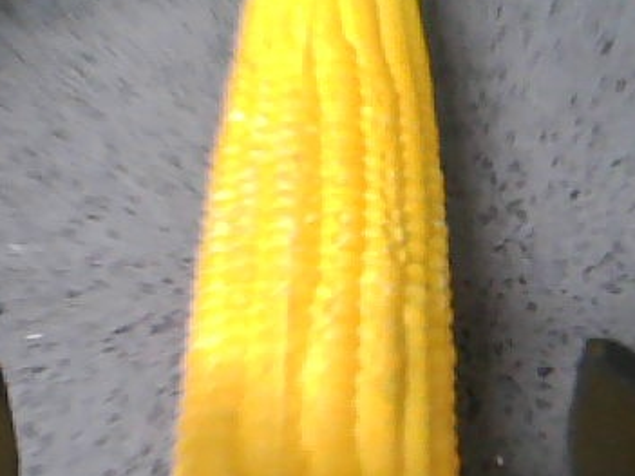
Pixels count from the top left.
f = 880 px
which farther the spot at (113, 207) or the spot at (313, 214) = The spot at (113, 207)
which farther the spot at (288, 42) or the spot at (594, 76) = The spot at (594, 76)
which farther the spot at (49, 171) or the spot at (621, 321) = The spot at (49, 171)
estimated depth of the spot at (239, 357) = 15.6 cm
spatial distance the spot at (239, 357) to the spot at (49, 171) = 10.0 cm
